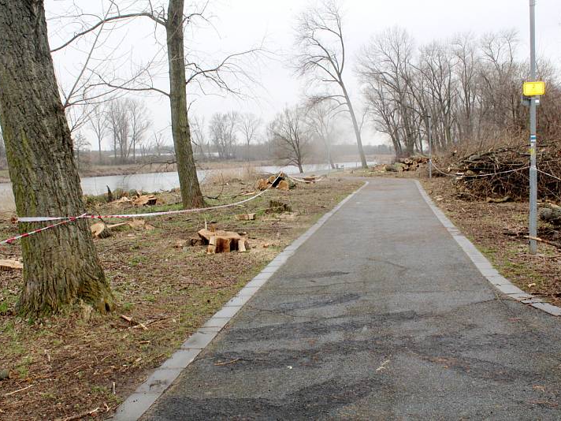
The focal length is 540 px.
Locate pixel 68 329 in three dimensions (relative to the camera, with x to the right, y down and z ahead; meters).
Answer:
(-1.89, 1.06, 4.73)

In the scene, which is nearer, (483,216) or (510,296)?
(510,296)

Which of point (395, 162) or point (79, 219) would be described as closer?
point (79, 219)

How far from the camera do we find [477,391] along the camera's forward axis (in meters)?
3.38

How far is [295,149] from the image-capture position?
62.3 metres

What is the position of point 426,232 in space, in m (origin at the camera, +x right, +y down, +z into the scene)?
(2.88, 0.43, 10.67)

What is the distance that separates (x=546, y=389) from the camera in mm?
3372

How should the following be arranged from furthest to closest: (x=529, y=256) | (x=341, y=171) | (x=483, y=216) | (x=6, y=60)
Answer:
(x=341, y=171) → (x=483, y=216) → (x=529, y=256) → (x=6, y=60)

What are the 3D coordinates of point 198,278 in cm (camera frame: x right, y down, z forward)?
(-110, 91, 715)

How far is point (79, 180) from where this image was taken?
526 centimetres

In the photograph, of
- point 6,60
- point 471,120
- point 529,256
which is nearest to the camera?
point 6,60

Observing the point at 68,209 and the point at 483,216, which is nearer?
the point at 68,209

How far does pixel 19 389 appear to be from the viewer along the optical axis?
3598 mm

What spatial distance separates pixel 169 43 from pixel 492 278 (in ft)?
34.8

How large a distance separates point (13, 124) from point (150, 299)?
2371 millimetres

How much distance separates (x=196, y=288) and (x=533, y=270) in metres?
4.19

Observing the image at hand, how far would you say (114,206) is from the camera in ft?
60.5

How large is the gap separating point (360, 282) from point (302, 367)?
9.32 feet

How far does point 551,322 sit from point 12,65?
529 cm

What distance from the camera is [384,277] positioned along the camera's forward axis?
6834mm

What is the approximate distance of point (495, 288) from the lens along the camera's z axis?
6.03 metres

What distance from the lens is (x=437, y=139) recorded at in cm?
6245

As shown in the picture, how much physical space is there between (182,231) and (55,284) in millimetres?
6650
